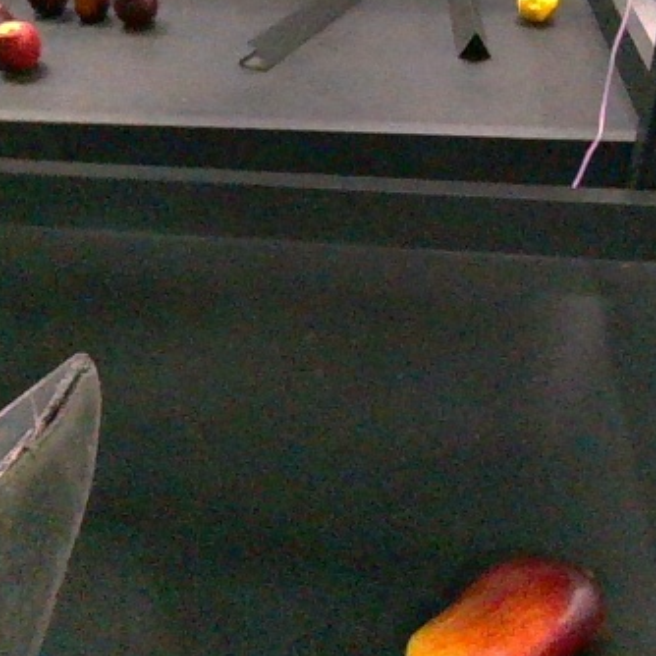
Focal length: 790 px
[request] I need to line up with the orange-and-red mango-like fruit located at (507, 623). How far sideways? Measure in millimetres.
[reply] right: 77 millimetres
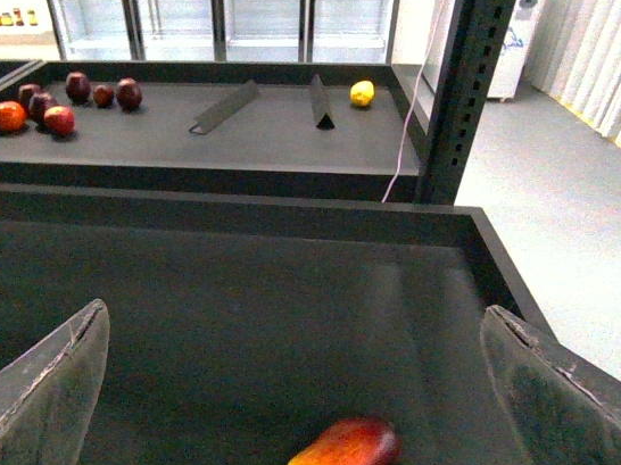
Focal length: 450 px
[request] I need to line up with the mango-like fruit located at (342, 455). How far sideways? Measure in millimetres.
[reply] right: 75 millimetres
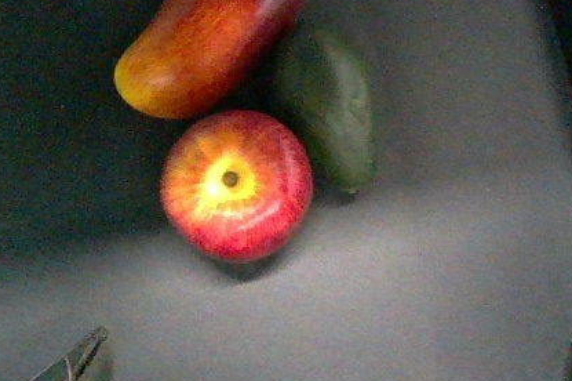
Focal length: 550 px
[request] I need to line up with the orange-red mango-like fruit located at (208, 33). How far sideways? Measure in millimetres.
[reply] left: 52 millimetres
